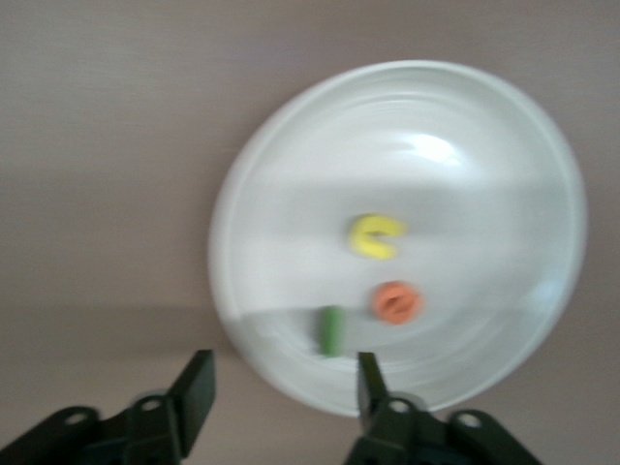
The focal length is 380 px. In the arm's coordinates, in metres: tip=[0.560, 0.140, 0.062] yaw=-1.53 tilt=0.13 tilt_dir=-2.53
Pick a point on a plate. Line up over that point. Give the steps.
Plate: pixel (433, 147)
Going straight down, the gripper lands at: (285, 312)
Offset right in the picture ≈ 0.083 m
Offset up in the picture ≈ 0.095 m
Picture right, in the arm's axes = (cos(yaw), sin(yaw)) = (cos(-1.53), sin(-1.53)) = (0.041, -0.999)
Picture up, in the arm's axes = (-sin(yaw), cos(yaw)) = (0.999, 0.041)
Move = offset right × picture right + offset up × picture up = 0.083 × (0.041, -0.999) + 0.095 × (0.999, 0.041) = (0.098, -0.079) m
Target = tip + move = (0.560, 0.140) + (0.098, -0.079) = (0.658, 0.061) m
Length of the move = √(0.098² + (-0.079)²) = 0.126 m
Lined up to begin with (within 0.02 m)? 0.126 ≥ 0.02, so no
